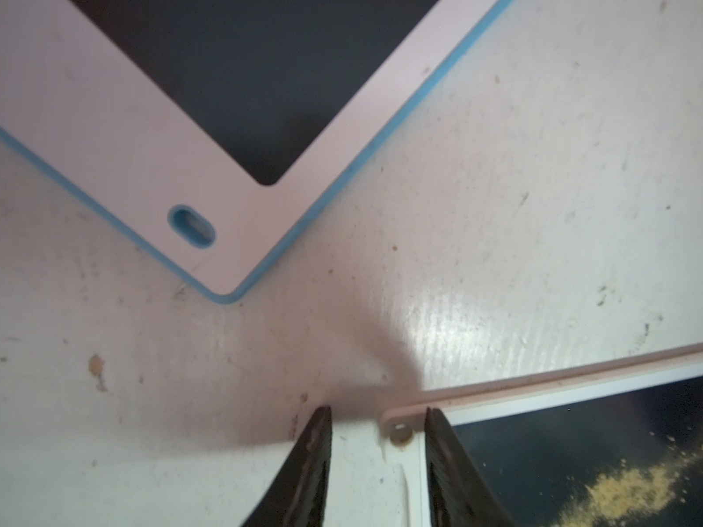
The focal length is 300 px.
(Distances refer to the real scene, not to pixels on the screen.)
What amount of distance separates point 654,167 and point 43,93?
157 millimetres

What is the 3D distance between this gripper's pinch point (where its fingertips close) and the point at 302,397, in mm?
25

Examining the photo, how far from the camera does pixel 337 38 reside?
66mm

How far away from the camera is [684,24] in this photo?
0.235ft

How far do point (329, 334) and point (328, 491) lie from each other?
0.192 feet

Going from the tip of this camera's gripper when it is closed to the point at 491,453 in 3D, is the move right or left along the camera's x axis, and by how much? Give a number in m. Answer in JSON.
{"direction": "right", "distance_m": 0.045}

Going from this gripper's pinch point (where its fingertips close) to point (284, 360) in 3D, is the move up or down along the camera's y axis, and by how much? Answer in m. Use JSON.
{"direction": "up", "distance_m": 0.023}

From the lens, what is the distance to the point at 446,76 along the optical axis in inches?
2.80

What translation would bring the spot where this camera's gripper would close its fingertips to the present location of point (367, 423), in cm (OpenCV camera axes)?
(-0.2, 0.0, 0.3)

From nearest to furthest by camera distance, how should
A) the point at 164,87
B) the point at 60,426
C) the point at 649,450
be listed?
the point at 164,87 < the point at 60,426 < the point at 649,450

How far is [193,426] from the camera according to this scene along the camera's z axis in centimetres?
9.2

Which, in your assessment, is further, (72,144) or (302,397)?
(302,397)

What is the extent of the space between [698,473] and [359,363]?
0.175 m

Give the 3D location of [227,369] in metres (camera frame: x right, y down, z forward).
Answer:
(-0.035, 0.028, 0.088)

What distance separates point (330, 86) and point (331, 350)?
66 millimetres

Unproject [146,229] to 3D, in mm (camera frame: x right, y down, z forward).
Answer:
(-48, -8, 73)

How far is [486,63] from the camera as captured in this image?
0.232 feet

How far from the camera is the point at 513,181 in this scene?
0.261 ft

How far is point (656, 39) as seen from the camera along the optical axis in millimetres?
72

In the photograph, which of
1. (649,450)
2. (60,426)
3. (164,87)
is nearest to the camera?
(164,87)

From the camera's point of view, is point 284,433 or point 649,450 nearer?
point 284,433

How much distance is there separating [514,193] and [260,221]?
7.0 cm

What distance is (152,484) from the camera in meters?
0.097

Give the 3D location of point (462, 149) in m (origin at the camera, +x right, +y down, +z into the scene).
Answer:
(0.030, -0.028, 0.076)

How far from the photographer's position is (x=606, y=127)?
7.7 cm

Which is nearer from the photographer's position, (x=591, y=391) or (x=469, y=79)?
(x=469, y=79)

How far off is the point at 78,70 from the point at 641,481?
23.3 centimetres
